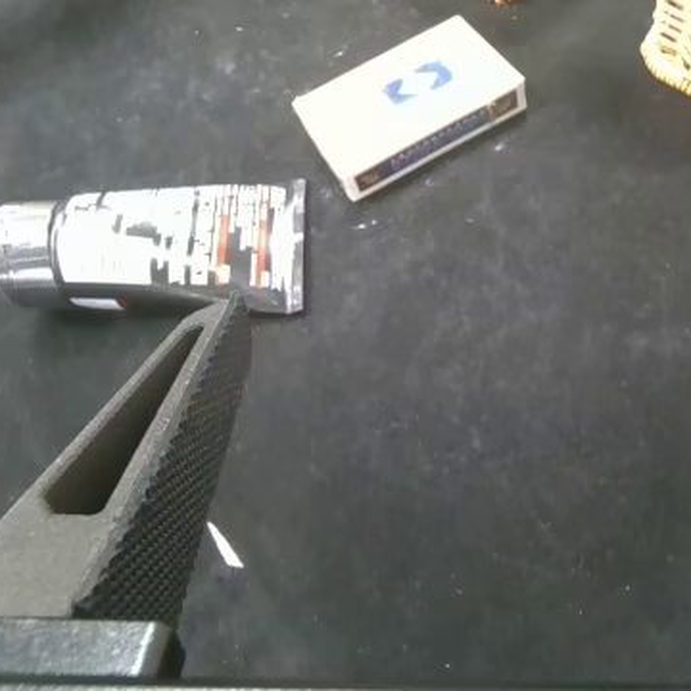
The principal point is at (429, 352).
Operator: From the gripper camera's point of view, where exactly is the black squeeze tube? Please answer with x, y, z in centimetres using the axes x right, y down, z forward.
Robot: (-11.9, -4.3, 26.1)
